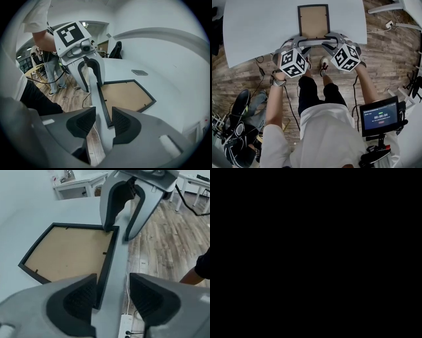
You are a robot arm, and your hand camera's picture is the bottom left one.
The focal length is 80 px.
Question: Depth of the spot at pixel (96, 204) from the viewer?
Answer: Its depth is about 27.1 cm.

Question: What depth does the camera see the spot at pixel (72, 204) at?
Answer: The spot at pixel (72, 204) sits about 31.1 cm away.

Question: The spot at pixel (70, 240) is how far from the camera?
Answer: That's 17.1 cm.

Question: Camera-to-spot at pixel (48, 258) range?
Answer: The spot at pixel (48, 258) sits about 16.1 cm away.

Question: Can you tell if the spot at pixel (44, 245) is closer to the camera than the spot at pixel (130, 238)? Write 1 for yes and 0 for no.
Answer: 0

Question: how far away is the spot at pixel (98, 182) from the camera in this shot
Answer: 94.7 cm.

